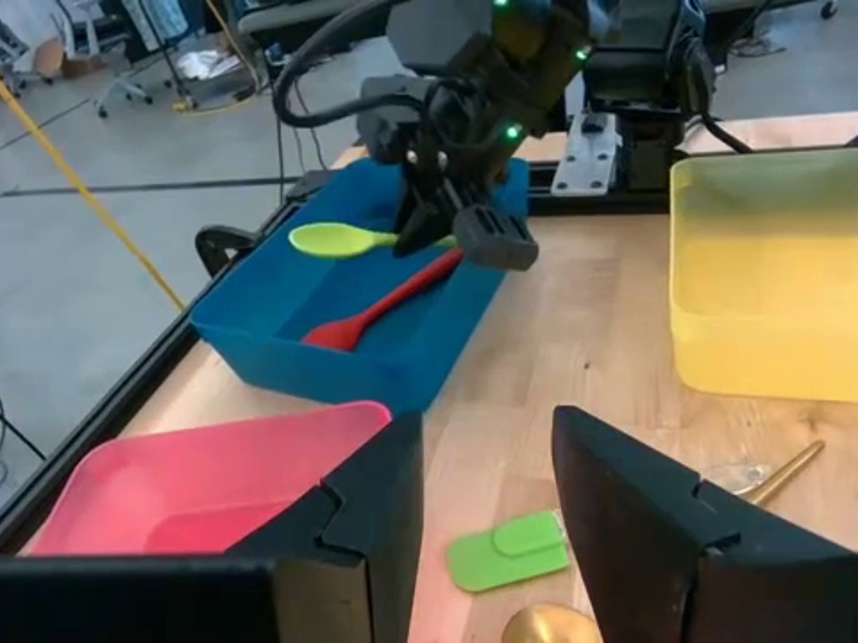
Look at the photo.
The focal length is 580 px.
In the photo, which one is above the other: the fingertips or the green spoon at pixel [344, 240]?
the green spoon at pixel [344, 240]
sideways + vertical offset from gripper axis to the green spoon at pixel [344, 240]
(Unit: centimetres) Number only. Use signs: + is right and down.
[-7.5, 3.1]
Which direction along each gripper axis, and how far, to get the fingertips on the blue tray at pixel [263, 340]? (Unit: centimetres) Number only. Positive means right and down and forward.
[-11.8, 8.0, 25.3]
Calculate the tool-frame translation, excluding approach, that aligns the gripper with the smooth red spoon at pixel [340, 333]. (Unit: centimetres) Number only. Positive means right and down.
[-8.0, 10.3]
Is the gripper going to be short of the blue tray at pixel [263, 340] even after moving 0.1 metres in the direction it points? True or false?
true
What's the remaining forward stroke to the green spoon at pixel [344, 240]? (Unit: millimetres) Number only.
335
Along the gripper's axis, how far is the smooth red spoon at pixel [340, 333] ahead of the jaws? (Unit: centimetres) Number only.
32.7
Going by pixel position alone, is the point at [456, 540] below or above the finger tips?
below
